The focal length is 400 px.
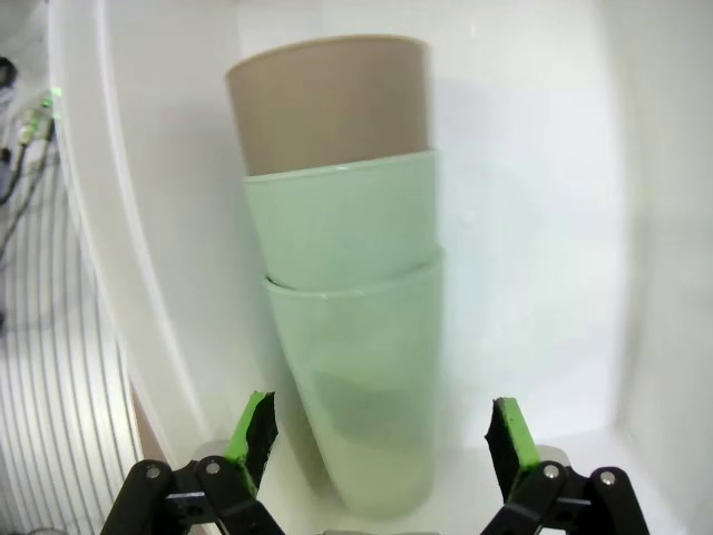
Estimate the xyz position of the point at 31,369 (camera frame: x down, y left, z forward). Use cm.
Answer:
(13.3, 48.2, 44.2)

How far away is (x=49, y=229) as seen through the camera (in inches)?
18.66

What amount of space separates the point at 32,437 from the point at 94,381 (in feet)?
0.575

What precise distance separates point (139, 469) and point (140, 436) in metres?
0.264

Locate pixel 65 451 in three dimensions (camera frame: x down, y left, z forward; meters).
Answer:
(0.244, 0.414, 0.423)

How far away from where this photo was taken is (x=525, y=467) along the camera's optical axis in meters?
0.091

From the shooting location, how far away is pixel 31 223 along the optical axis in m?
0.476

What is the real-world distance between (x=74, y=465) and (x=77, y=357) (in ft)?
0.521

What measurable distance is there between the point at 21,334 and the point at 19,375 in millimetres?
62

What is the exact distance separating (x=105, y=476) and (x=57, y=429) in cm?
10.3

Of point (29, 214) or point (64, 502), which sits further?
point (29, 214)

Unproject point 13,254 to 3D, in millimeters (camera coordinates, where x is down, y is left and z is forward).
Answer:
(-40, 548, 470)

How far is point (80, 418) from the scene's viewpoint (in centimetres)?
43.1

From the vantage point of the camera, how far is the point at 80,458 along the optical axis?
0.421 metres

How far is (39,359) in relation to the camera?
0.445 metres

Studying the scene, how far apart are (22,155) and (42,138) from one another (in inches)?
1.64

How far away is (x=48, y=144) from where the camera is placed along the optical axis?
1.490 feet

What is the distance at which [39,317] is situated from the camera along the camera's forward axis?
17.88 inches

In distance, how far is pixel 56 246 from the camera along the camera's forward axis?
1.541 ft
